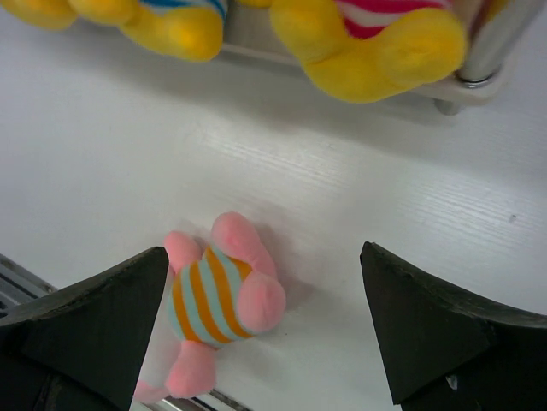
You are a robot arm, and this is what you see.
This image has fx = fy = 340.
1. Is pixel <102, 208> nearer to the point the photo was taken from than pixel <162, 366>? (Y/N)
N.
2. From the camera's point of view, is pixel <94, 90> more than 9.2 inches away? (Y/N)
Y.
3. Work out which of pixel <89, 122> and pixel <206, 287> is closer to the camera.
pixel <206, 287>
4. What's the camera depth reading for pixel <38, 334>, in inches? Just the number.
2.7
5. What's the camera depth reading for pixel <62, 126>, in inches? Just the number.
15.4
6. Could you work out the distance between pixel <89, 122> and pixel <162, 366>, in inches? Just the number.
11.1
